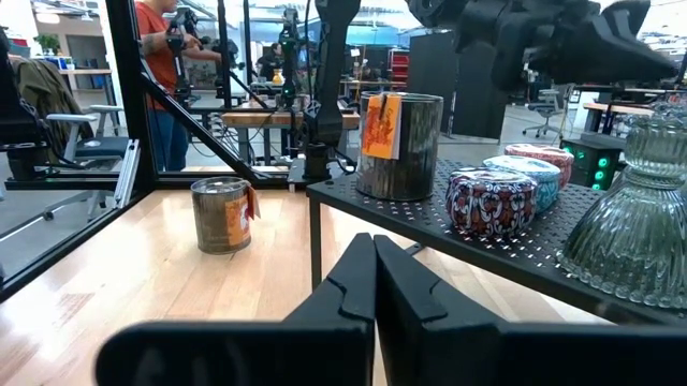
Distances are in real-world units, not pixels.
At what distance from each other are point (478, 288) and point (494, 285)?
23 millimetres

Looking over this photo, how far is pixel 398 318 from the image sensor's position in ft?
0.243

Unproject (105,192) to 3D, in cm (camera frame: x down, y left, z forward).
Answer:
(-0.3, 46.9, 68.0)

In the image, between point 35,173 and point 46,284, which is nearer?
point 46,284

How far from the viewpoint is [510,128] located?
3.724 metres

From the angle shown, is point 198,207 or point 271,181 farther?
point 271,181

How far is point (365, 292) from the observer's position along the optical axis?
0.068 metres

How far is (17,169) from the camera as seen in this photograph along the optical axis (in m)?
0.637

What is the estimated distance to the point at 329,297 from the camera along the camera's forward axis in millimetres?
66

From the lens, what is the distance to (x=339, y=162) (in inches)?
29.62

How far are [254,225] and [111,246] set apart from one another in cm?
20.9

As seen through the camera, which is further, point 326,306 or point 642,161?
point 642,161

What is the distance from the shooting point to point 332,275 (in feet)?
0.250

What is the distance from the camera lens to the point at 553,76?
318 millimetres

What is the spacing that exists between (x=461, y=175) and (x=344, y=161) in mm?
493

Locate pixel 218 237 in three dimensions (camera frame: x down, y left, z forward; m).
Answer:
(0.061, 0.177, 0.493)

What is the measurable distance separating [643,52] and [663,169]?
0.477ft
